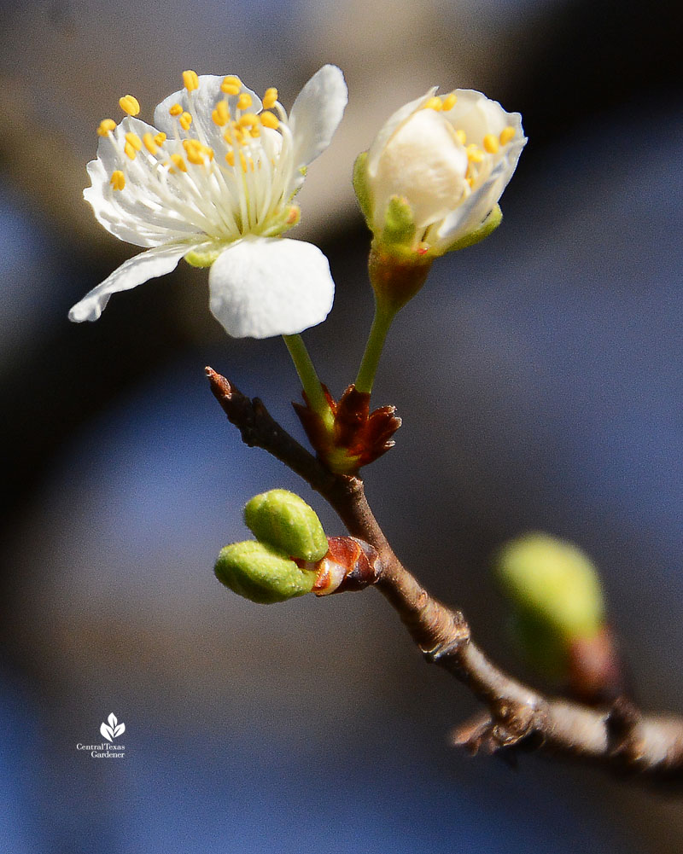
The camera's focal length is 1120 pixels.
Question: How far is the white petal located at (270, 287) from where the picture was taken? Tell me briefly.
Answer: The range from the camera to the white petal located at (270, 287) is 55mm.

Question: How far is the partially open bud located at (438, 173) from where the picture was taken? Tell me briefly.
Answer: The range from the camera to the partially open bud located at (438, 173) is 57mm.

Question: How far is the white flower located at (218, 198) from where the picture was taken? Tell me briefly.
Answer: The range from the camera to the white flower located at (218, 198) is 63mm.

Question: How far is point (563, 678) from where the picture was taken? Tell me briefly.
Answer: The range from the camera to point (563, 678) is 73mm.

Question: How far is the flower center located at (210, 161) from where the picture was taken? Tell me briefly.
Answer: The range from the camera to the flower center located at (210, 161) is 64mm.

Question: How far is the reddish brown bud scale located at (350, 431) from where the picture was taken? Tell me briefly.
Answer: The range from the camera to the reddish brown bud scale located at (350, 431) is 59mm.

